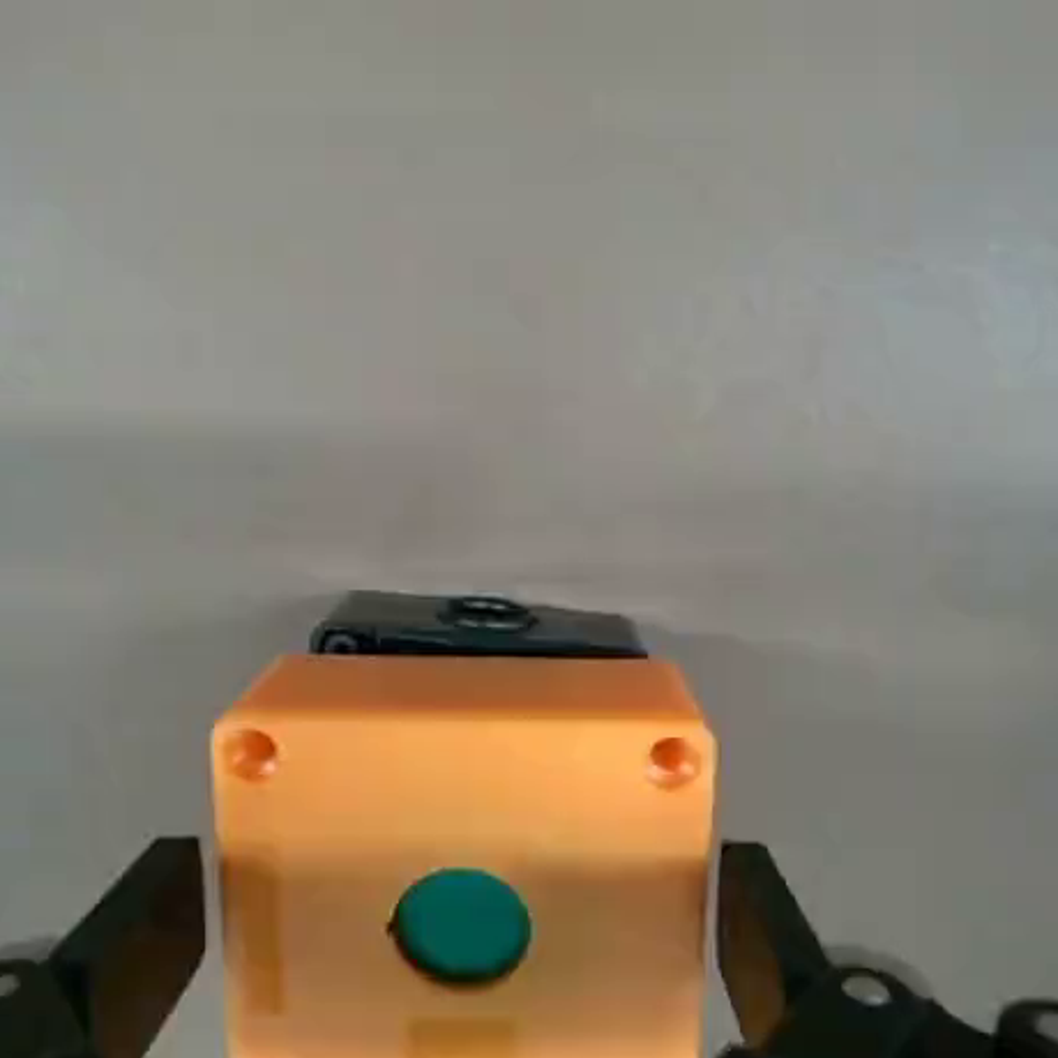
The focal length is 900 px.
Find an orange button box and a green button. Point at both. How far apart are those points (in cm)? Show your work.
Orange button box: pixel (464, 796), depth ≈ 13.5 cm
Green button: pixel (459, 923), depth ≈ 13.7 cm
Difference in the image plane ≈ 2.0 cm
Depth difference = 13.7 - 13.5 = 0.2 cm
Distance = √(difference in the image plane² + depth difference²) = √(2.0² + 0.2²) = 2.0 cm
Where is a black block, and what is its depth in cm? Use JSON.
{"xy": [482, 625], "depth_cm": 19.0}
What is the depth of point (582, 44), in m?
0.191
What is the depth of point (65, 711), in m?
0.218
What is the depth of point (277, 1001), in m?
0.140
